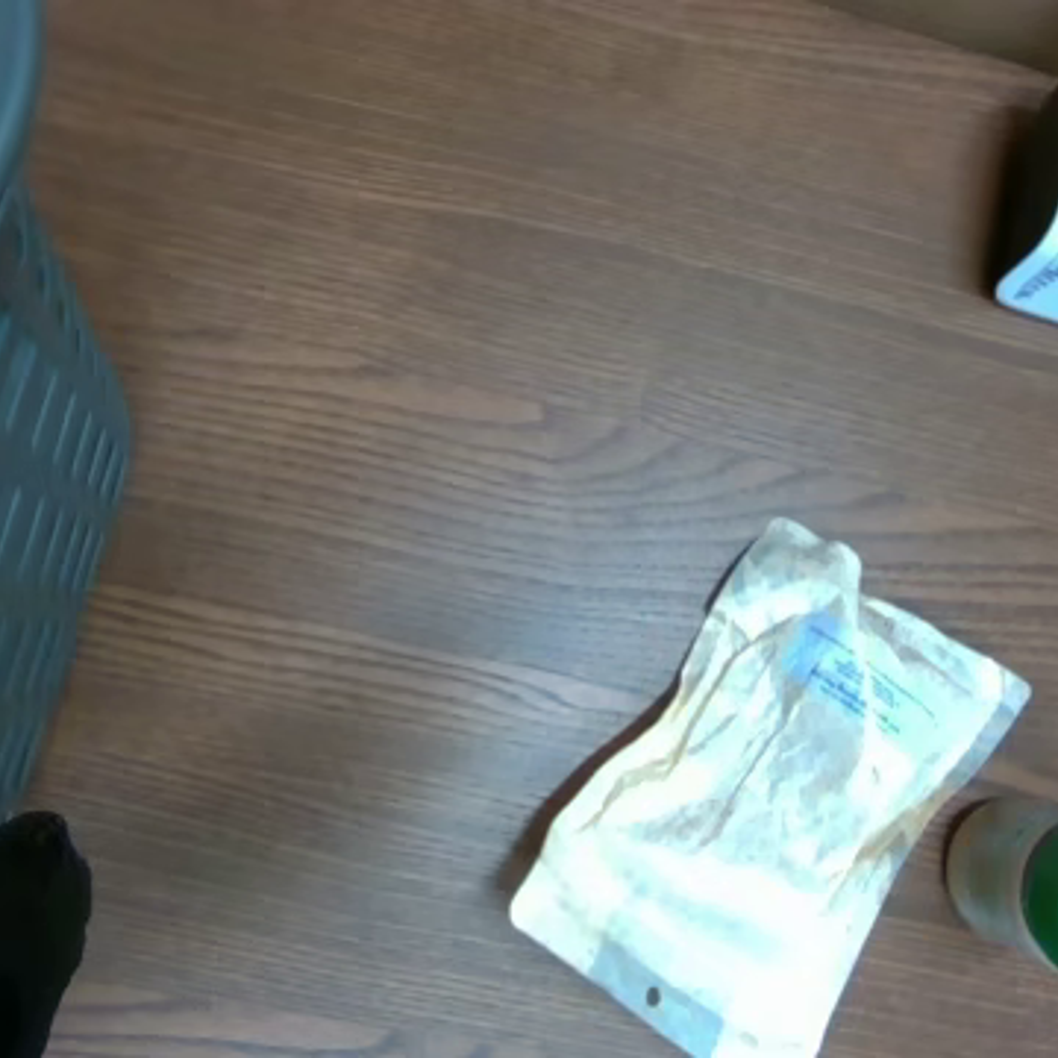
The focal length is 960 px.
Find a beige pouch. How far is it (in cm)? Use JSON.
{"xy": [733, 839], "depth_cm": 41.4}
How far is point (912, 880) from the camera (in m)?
0.450
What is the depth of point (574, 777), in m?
0.434
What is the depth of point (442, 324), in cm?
45.5
